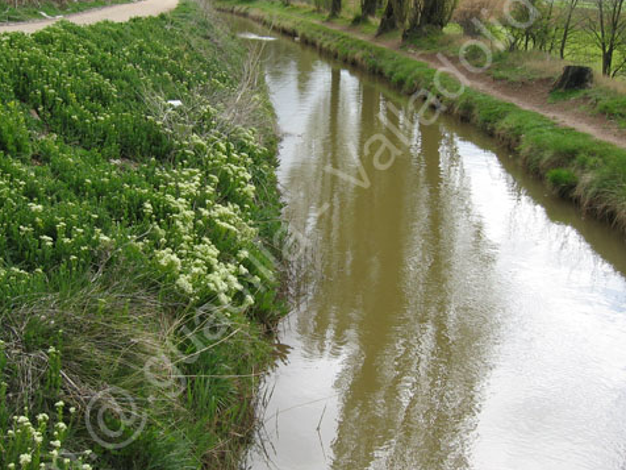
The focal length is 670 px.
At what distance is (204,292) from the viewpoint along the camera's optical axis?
4413mm

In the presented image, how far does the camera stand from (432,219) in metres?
8.41

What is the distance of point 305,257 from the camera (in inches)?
266

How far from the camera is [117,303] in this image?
3.95m

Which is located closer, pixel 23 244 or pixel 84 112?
pixel 23 244

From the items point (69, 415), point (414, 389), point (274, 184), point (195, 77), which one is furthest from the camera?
point (195, 77)

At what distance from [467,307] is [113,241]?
3267mm

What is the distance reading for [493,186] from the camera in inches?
392

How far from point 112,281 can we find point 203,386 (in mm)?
880

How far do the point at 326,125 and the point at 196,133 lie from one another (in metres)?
6.53

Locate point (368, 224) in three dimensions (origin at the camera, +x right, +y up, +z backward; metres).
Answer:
(0.68, 0.13, -8.13)

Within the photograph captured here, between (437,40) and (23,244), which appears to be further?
(437,40)

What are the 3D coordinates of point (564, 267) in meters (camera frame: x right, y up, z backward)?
(2.71, -0.35, -7.19)

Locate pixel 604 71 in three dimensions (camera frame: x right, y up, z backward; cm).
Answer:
(760, 426, -1731)

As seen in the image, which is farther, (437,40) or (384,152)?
(437,40)

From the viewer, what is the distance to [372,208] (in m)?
8.73

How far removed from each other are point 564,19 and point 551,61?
414 cm

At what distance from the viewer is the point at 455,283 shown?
660cm

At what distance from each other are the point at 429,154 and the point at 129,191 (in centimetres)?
736

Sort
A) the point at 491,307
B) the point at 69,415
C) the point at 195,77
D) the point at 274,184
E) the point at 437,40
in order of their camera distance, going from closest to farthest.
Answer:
the point at 69,415 → the point at 491,307 → the point at 274,184 → the point at 195,77 → the point at 437,40

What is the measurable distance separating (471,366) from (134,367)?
2718mm

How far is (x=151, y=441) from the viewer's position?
3261 mm

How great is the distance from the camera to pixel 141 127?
7056mm
